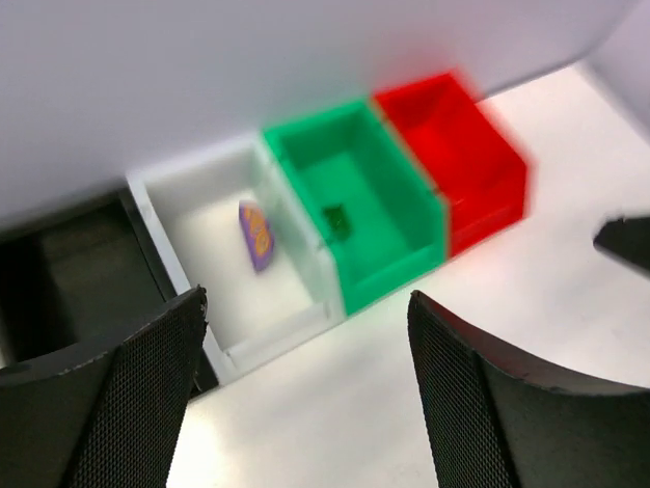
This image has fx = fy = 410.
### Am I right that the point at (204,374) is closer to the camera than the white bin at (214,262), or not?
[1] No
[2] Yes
2

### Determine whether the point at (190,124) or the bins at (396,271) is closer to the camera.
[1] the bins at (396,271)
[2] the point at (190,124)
2

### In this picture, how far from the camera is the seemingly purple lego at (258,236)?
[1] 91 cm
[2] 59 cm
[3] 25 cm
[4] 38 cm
4

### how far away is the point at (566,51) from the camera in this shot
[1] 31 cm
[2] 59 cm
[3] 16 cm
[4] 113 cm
2

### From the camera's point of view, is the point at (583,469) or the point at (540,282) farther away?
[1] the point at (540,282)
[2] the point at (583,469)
1

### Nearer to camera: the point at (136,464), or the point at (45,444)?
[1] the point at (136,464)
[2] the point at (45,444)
2

